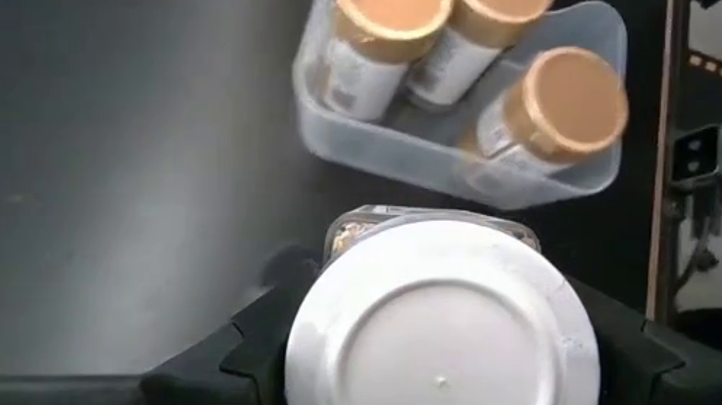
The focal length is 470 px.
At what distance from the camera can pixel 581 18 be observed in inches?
12.51

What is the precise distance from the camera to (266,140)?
1.049 ft

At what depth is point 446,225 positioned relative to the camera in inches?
2.82

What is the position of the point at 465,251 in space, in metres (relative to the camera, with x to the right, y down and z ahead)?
(0.015, 0.007, 0.069)

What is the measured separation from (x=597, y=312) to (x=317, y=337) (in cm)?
4.6

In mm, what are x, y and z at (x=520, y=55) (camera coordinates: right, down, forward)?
(125, -115, 365)

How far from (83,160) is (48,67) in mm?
65

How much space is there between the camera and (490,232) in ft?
0.23

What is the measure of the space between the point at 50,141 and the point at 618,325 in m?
0.32

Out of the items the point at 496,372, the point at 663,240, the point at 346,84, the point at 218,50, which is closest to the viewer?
the point at 496,372

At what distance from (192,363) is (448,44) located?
0.813 ft

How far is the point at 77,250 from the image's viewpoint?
0.917 ft

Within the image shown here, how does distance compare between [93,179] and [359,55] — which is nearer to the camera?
[359,55]

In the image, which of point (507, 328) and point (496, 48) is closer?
point (507, 328)

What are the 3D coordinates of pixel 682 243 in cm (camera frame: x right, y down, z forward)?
(26.0, 3.3, 37.0)

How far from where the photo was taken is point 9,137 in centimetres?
28.5

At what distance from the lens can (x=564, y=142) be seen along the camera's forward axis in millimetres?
234

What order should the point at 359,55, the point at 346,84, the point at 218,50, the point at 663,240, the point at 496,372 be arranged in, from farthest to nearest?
the point at 663,240 > the point at 218,50 > the point at 346,84 > the point at 359,55 > the point at 496,372

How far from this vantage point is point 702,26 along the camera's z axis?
1639 millimetres

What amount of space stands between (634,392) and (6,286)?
1.027 feet

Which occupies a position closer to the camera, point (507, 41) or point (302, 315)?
point (302, 315)

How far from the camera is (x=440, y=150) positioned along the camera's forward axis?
25.5 cm
